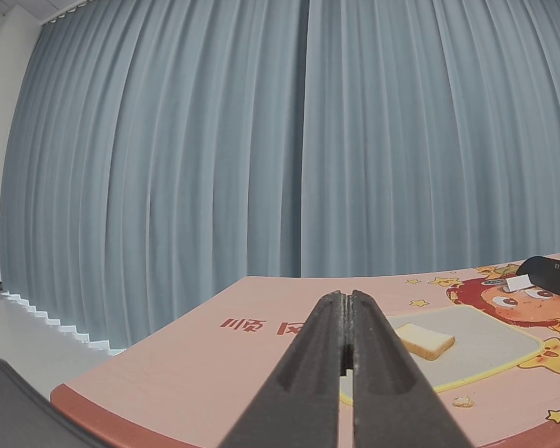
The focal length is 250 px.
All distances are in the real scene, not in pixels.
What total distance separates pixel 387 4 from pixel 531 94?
1.056 metres

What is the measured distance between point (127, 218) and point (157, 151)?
0.447 m

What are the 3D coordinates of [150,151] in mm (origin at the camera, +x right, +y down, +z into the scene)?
(-778, -394, 1420)

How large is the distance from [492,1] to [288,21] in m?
1.425

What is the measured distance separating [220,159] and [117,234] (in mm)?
832

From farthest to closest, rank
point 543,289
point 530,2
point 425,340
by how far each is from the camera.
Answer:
point 530,2 > point 543,289 > point 425,340

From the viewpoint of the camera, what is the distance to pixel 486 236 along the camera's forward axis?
39.69 inches

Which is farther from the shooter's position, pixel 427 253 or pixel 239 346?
pixel 427 253

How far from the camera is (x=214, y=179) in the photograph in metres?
1.311

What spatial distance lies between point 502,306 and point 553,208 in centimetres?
124.1

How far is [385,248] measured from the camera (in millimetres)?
1130

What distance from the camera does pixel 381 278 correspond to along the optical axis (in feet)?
2.124

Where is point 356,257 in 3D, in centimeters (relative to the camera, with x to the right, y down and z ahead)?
(35.2, 16.5, 116.7)

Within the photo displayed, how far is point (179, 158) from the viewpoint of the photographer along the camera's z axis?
135.4 cm

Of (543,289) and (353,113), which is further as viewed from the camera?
(353,113)

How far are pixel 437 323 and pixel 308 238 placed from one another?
84.9cm

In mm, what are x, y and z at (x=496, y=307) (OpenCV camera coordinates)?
(357, 167, 339)

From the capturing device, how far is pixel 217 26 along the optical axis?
1309 mm

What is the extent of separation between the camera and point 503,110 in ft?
3.061

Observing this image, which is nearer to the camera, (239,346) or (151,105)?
(239,346)

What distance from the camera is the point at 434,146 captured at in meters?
1.040

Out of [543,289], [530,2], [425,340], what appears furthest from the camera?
[530,2]

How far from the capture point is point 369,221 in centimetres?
115.6
